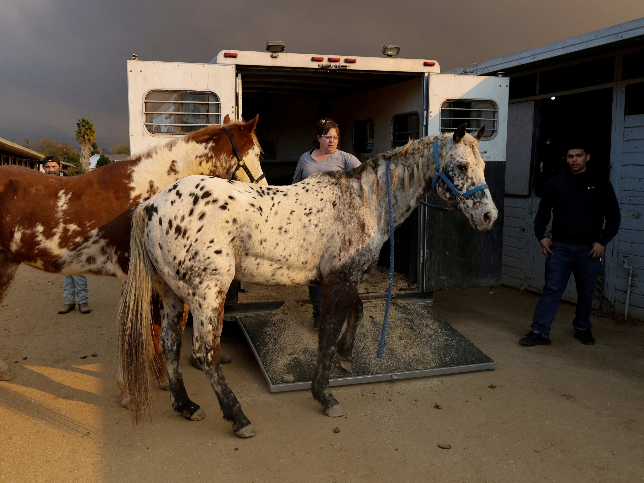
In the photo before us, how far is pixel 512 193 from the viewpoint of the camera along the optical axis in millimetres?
7328

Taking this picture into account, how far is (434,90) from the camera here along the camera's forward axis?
4989 millimetres

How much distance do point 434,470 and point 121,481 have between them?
179 cm

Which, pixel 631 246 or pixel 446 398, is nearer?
pixel 446 398

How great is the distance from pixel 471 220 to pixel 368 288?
2.28 m

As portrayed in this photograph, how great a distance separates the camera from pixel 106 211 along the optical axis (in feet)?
10.8

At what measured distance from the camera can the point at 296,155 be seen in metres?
8.65

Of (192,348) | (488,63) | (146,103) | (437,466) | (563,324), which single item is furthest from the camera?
(488,63)

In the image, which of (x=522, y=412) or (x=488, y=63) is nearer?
(x=522, y=412)

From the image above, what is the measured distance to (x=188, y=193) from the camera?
2.89m

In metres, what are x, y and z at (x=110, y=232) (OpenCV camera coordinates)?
(-1.54, -0.06, 3.27)

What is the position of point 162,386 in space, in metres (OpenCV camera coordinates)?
(-1.32, 1.20, 3.76)

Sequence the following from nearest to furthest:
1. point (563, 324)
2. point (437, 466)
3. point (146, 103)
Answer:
point (437, 466) < point (146, 103) < point (563, 324)

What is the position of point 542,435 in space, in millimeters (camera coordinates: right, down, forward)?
(1459, 1288, 3195)

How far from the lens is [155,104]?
14.2 feet

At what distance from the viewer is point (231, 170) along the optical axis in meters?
3.54

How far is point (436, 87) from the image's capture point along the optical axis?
4.99 meters

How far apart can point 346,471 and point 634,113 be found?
5.59 meters

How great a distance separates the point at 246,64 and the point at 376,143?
247cm

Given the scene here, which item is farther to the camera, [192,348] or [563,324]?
[563,324]

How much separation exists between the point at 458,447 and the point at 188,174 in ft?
8.71

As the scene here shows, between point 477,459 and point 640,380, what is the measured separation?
2.19 m

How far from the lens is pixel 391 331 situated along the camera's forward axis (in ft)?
15.1
